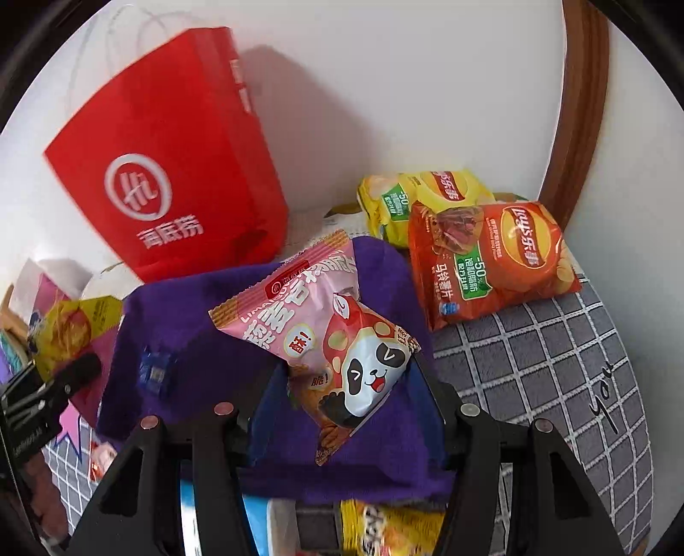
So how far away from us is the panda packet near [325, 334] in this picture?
The depth of the panda packet near [325, 334] is 101 millimetres.

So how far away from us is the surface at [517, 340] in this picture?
The depth of the surface at [517, 340] is 207 millimetres.

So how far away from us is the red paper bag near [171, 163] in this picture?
The depth of the red paper bag near [171, 163] is 172 millimetres.

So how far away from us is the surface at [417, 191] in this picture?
The depth of the surface at [417, 191] is 266 millimetres.

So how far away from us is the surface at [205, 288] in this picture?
The depth of the surface at [205, 288] is 260 millimetres.

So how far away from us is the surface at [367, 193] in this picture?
The depth of the surface at [367, 193] is 293 millimetres.

